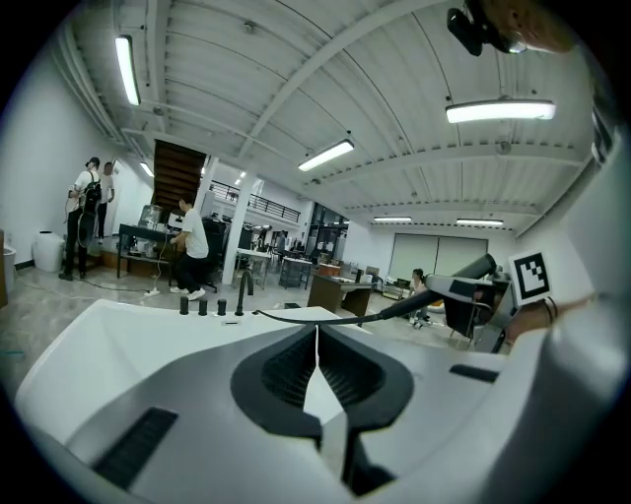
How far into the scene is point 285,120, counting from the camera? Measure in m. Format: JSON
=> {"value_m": 1.89}
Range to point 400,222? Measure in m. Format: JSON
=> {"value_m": 4.97}
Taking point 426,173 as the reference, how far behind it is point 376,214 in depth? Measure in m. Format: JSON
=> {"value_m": 2.42}
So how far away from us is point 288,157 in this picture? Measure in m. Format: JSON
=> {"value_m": 2.84}
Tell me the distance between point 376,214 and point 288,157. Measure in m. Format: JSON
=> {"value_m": 3.32}
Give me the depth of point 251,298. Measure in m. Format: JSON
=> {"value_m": 2.63}
